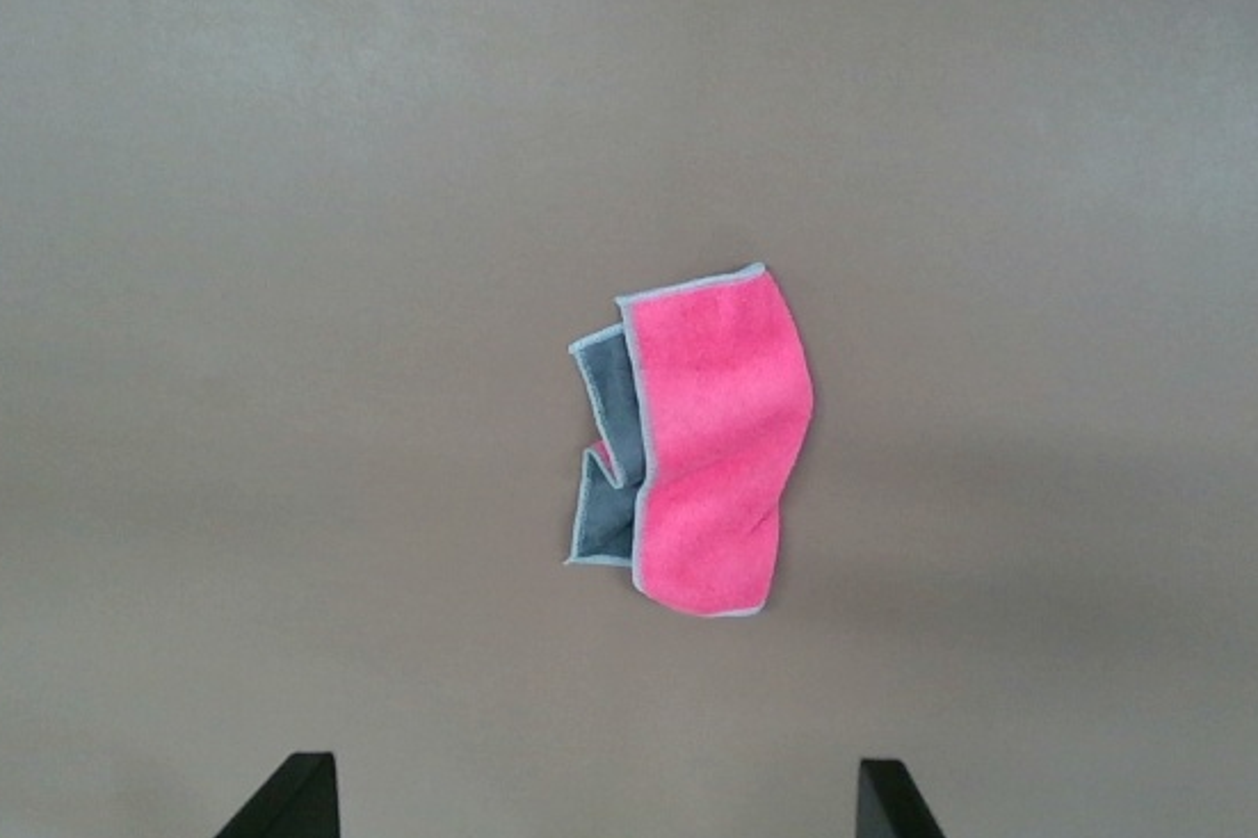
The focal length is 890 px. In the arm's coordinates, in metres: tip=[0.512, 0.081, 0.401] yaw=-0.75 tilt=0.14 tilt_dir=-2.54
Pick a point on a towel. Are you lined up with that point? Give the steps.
Towel: at (697, 384)
Spot straight below the gripper: (660, 394)
Error right in the image ≈ 0.022 m
Error up in the image ≈ 0.006 m
Image right, in the arm's axes = (cos(yaw), sin(yaw)) = (cos(-0.75), sin(-0.75)) = (0.732, -0.682)
Image up, in the arm's axes = (-sin(yaw), cos(yaw)) = (0.682, 0.732)
Move = error right × image right + error up × image up = 0.022 × (0.732, -0.682) + 0.006 × (0.682, 0.732) = (0.020, -0.011) m
Target = tip + move = (0.512, 0.081) + (0.020, -0.011) = (0.532, 0.070) m
Length of the move = √(0.020² + (-0.011)²) = 0.023 m
Lined up (within 0.02 m)? 0.023 ≥ 0.02, so no
